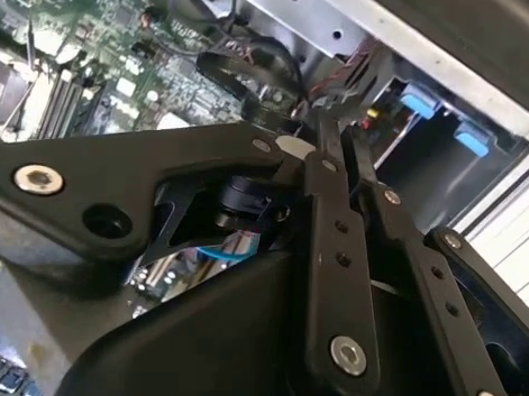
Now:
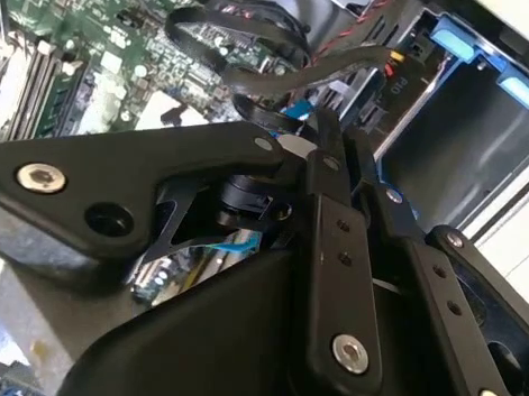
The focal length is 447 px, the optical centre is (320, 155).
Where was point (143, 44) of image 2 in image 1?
[155, 71]
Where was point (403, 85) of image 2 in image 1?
[377, 136]
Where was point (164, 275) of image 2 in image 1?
[172, 274]
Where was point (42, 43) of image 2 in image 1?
[64, 71]
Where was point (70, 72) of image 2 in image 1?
[89, 96]
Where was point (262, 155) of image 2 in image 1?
on the gripper
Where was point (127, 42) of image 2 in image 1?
[140, 69]
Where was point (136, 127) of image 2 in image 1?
hidden
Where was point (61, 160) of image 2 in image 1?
on the gripper
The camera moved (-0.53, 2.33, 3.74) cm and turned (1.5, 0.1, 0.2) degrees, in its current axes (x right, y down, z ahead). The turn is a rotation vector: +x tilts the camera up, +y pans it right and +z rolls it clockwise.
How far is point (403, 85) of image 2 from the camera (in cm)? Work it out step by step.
Match in image 1: (377, 136)
Lens distortion: small
Without the rotation = (377, 136) rotated by (-1.5, -0.1, -0.2) degrees = (376, 148)
Parallax in y = 148 − 85 = 63 px
Pixels from centre = 148 − 155 = -7 px
Depth = (focal length × move down − pixels from centre × move ahead) ÷ parallax = (447 × 2.33 − (-7) × 3.74) ÷ 63 = (1041.51 − (-26.18)) ÷ 63 = 1067.69 ÷ 63 = 16.9 cm
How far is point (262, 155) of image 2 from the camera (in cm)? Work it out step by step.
Match in image 1: it moves with the camera, so can't triangulate
Depth by eye ≈ 10.7 cm
